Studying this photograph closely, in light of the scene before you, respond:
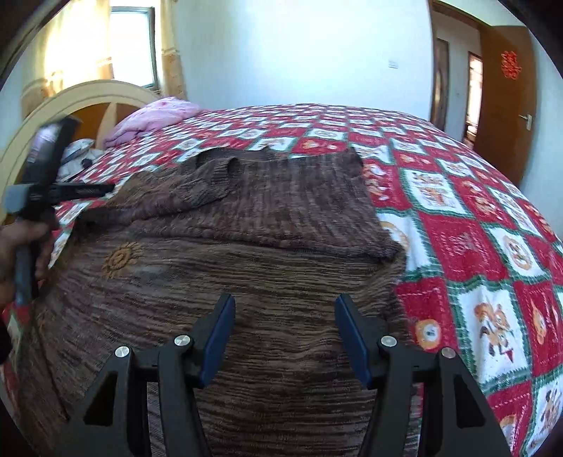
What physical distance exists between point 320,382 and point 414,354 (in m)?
0.050

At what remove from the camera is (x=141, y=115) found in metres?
0.908

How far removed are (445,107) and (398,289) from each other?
13.706 feet

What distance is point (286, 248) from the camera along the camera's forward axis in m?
0.164

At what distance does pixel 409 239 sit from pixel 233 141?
16.54 inches

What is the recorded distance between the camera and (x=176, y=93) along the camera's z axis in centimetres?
137.8

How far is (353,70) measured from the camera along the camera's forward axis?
1.477 m

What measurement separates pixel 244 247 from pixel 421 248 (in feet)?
0.484

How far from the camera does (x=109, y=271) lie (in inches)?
6.02

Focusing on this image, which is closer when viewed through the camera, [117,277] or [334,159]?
[117,277]

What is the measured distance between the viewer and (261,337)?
0.370 feet

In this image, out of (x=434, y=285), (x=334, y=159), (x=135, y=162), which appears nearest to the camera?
(x=434, y=285)

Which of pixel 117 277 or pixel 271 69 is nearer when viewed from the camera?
pixel 117 277

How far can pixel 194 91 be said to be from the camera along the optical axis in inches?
66.22

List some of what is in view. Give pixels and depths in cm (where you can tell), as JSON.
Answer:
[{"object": "cream headboard", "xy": [81, 102]}, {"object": "ribbed cuff", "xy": [220, 176], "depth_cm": 23.5}, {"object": "wooden door", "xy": [507, 91]}, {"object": "pink pillow", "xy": [155, 116], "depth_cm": 91.6}, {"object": "brown knitted sweater", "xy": [274, 253], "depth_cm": 16.0}]

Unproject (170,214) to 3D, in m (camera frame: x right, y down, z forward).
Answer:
(-0.118, -0.029, 0.203)

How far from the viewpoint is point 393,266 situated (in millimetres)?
132

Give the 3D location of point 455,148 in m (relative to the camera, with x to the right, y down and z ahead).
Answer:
(0.487, -0.265, 0.426)
